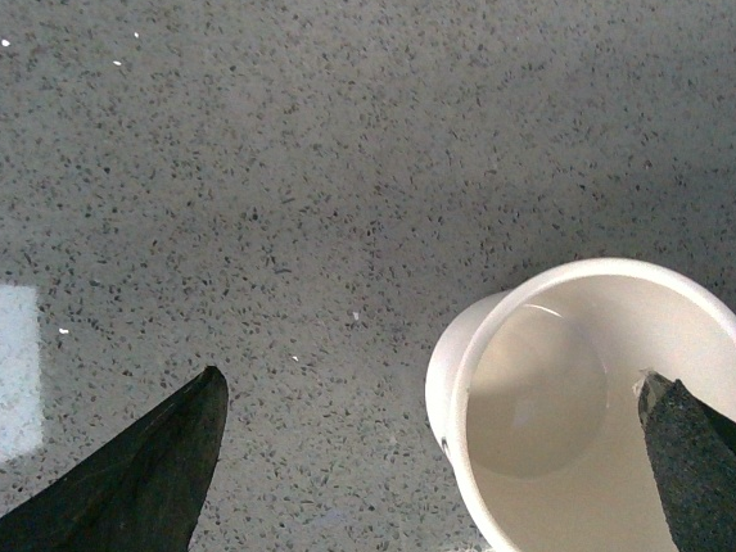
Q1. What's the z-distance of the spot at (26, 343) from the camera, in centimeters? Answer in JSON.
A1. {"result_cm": 21.2}

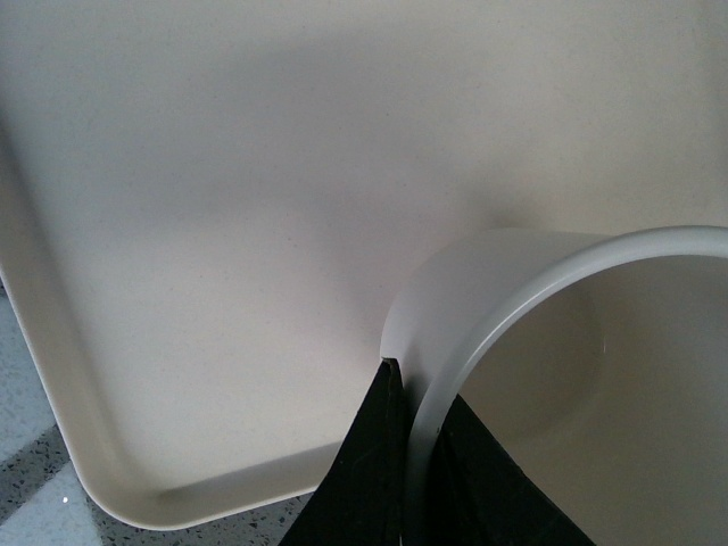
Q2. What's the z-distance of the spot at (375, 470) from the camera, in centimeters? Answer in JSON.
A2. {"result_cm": 6.7}

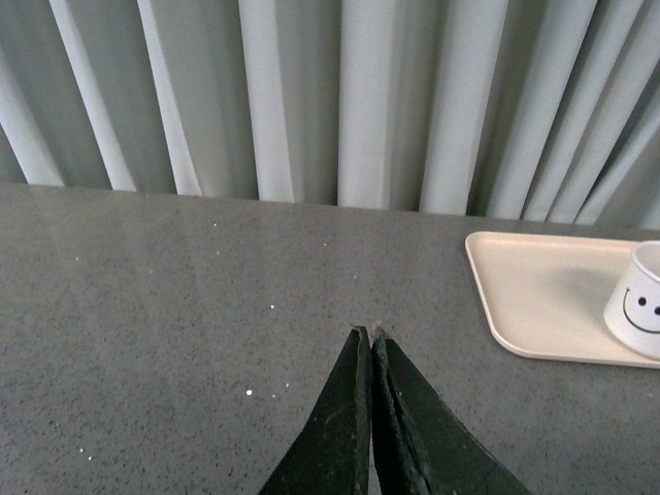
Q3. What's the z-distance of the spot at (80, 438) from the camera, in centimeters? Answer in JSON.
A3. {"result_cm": 31.6}

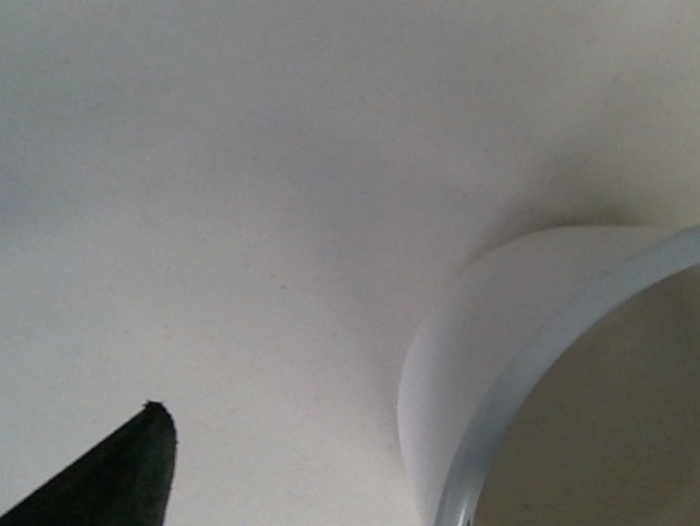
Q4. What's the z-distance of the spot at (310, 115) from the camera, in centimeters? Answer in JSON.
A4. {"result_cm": 16.2}

